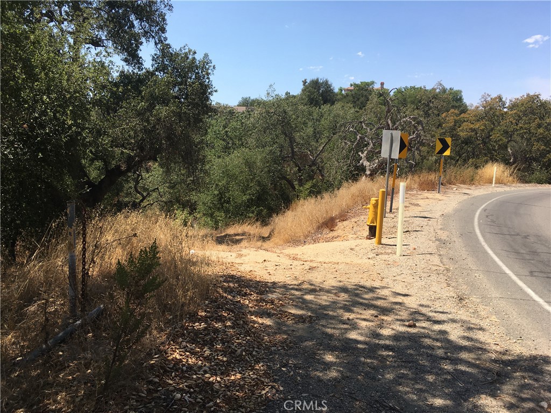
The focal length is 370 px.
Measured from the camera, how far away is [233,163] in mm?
22297

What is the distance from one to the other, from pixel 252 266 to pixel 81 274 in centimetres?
363

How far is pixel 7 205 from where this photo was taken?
4852 mm

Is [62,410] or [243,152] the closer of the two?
[62,410]

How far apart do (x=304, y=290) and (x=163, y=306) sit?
2.38m

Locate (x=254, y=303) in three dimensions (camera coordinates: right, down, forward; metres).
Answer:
(-0.29, 1.32, 5.09)

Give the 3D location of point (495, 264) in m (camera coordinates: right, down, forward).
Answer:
(4.52, 1.20, 7.66)

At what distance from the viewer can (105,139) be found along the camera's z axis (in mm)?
9477

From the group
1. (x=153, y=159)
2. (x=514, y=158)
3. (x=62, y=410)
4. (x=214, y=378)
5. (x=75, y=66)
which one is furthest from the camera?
(x=514, y=158)

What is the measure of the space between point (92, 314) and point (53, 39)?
7114mm

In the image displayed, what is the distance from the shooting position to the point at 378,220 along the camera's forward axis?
29.4ft

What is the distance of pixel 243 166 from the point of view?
22.4 m

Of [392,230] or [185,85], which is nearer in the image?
[392,230]

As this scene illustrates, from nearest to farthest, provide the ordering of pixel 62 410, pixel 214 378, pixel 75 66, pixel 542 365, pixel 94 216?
pixel 62 410
pixel 214 378
pixel 542 365
pixel 94 216
pixel 75 66

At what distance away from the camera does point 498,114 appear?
1172 inches

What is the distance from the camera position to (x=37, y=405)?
267 centimetres

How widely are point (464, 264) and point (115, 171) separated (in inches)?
461

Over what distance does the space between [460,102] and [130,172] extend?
72756 millimetres

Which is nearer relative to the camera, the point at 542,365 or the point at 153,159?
the point at 542,365

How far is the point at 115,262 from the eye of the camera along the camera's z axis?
4.97 metres

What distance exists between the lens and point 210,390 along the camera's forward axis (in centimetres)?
308

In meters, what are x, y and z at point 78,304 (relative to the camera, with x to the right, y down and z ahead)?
(-2.06, 1.02, 3.90)

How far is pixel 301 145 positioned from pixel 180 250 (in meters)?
20.6
